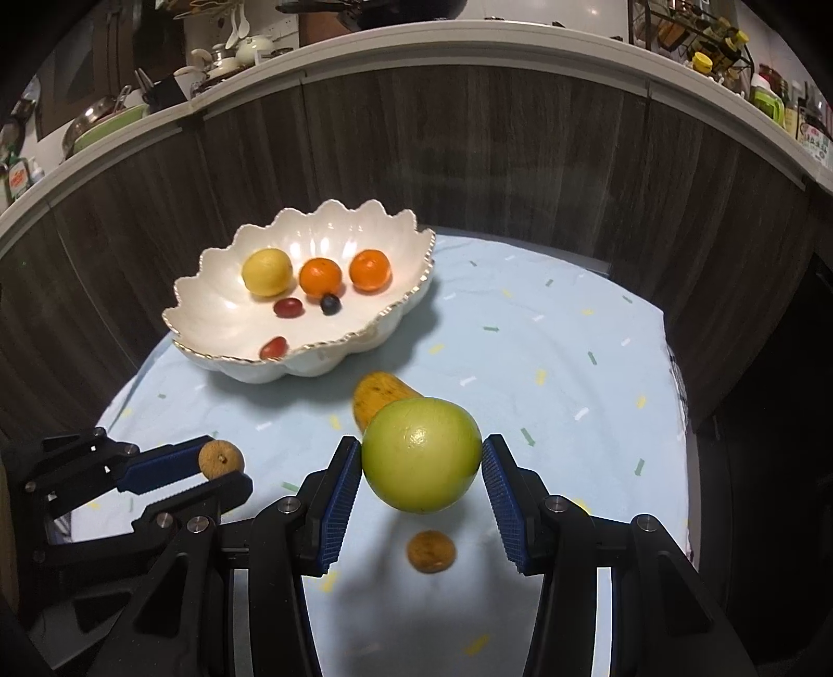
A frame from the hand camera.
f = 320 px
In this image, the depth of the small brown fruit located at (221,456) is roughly 4.6 in.
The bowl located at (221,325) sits 11.8 in from the camera.
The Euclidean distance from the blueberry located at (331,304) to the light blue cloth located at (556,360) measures 8.7 in.
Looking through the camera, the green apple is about 4.2 in away.
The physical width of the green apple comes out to 1.7 in.
